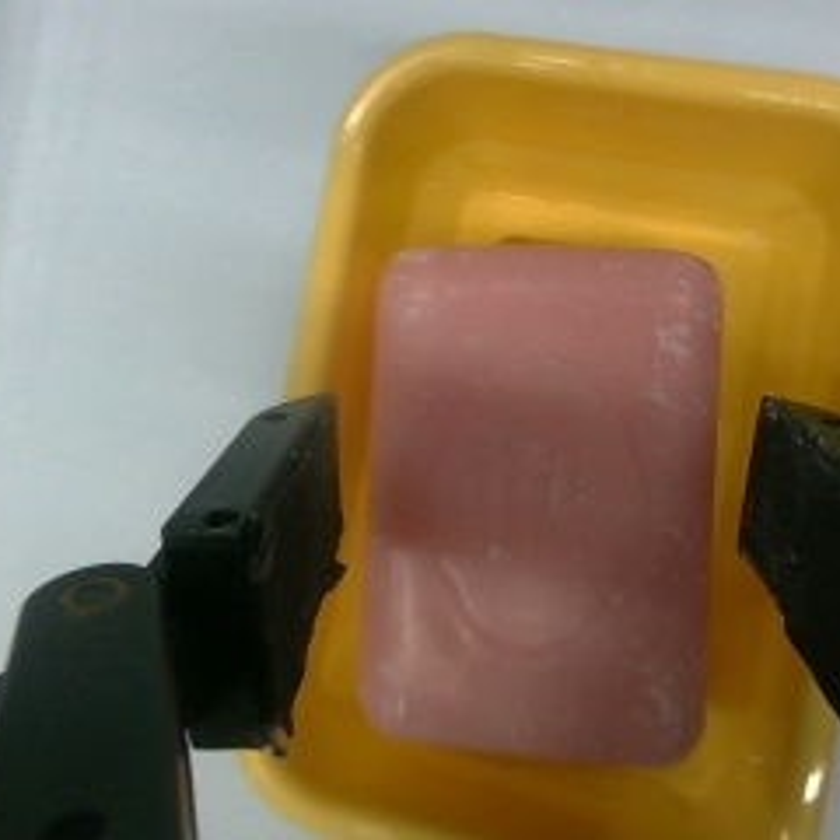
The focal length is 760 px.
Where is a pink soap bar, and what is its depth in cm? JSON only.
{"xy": [544, 390], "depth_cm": 11.2}
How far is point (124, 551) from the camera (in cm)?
16.6
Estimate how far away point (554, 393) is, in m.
0.112
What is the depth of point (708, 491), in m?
0.112
